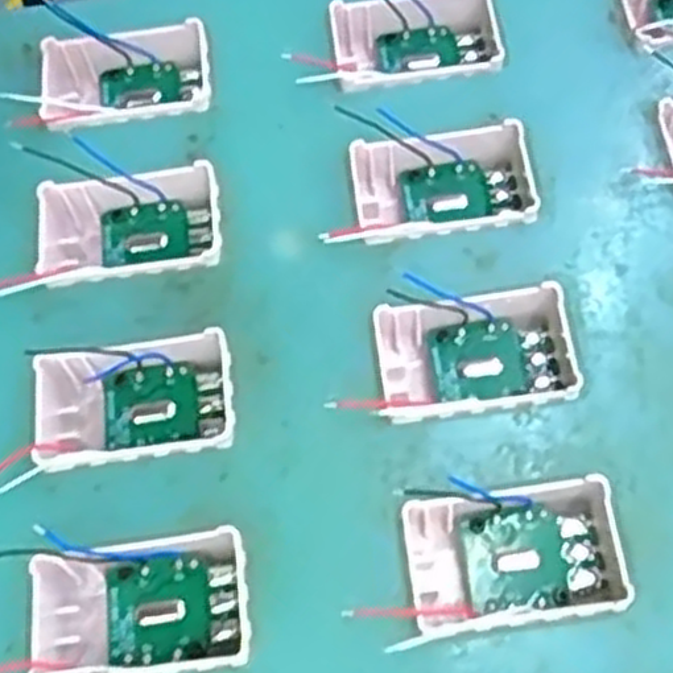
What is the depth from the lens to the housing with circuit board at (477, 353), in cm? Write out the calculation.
Edges: (378, 367), (572, 341)
Actual size across the view ≈ 3.2 cm
Apparent size = √((572 - 378)² + (367 - 341)²) = 196 px
Focal length ≈ 950 px
Depth = focal length × actual size / apparent size = 950 × 3.2 / 196 = 15.5 cm
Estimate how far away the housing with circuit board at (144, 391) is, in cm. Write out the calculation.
Edges: (33, 413), (232, 385)
Actual size across the view ≈ 3.3 cm
Apparent size = √((232 - 33)² + (413 - 385)²) = 201 px
Depth = focal length × actual size / apparent size = 950 × 3.3 / 201 = 15.6 cm
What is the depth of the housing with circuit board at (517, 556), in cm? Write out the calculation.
Edges: (405, 571), (619, 542)
Actual size across the view ≈ 3.2 cm
Apparent size = √((619 - 405)² + (571 - 542)²) = 216 px
Depth = focal length × actual size / apparent size = 950 × 3.2 / 216 = 14.1 cm
